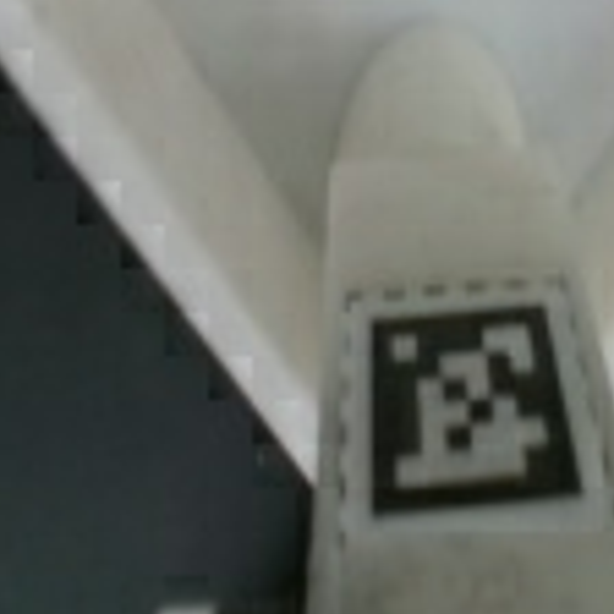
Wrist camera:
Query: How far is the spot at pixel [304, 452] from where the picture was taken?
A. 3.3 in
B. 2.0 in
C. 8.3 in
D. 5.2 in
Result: D
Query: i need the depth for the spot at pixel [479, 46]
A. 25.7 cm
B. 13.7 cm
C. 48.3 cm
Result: B
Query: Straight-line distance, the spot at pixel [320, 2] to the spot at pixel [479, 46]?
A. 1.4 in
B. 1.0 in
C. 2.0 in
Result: B
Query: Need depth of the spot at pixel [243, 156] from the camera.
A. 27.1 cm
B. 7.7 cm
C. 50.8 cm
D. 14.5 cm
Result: D
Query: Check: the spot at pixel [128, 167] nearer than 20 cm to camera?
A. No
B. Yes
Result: B
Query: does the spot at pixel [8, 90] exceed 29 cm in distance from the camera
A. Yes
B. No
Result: B
